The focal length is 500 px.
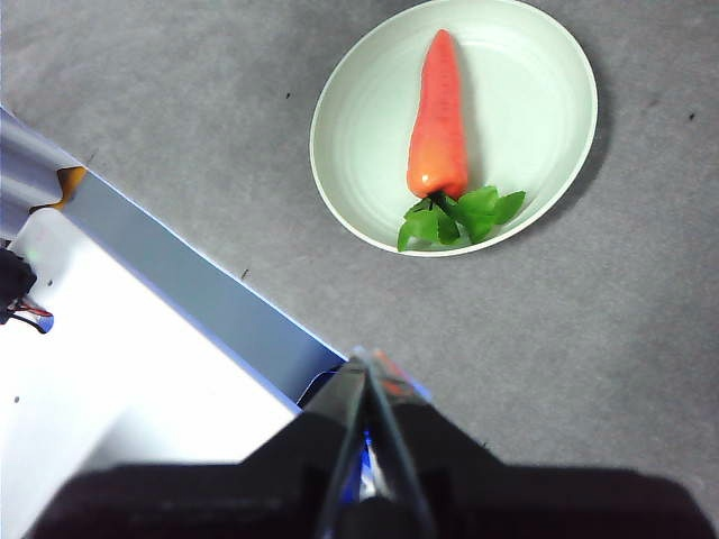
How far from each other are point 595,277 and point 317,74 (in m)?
0.28

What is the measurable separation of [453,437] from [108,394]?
15.81 inches

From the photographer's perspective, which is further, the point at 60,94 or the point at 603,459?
the point at 60,94

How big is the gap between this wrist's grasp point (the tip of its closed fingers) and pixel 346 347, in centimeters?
23.0

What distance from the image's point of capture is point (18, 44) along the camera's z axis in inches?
23.05

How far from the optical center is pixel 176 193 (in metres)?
0.45

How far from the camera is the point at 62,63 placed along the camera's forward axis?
1.795 ft

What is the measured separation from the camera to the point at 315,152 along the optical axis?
384 mm

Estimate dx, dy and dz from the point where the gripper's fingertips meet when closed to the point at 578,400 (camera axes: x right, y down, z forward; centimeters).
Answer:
(12.5, 5.3, 17.1)

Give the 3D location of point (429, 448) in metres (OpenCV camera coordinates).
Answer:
(0.010, 0.030, 0.085)

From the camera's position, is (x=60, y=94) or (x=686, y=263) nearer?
(x=686, y=263)

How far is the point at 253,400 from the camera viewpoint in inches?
14.91

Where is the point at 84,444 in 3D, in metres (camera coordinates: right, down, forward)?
(-0.228, 0.142, 0.409)

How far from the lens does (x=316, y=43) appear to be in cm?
44.1

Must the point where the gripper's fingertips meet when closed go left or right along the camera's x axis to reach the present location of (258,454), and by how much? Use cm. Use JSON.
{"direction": "left", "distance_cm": 1.8}

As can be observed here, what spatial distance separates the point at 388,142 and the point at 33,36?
18.66 inches

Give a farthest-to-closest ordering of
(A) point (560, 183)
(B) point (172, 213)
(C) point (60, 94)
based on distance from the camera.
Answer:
1. (C) point (60, 94)
2. (B) point (172, 213)
3. (A) point (560, 183)

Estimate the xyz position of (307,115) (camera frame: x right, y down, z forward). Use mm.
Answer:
(-51, -128, 424)

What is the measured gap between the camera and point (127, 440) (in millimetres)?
395

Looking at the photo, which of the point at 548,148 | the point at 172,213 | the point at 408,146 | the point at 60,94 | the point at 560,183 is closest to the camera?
the point at 560,183

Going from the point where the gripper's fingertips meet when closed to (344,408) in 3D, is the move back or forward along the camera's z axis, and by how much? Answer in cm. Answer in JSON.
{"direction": "back", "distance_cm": 3.5}

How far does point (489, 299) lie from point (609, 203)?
0.320 feet

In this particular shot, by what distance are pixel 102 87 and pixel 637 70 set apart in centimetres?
48.4

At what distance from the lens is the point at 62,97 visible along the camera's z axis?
1.745 feet

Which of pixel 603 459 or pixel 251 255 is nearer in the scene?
pixel 603 459

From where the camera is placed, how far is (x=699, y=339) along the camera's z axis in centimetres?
29.1

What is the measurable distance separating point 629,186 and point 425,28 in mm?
190
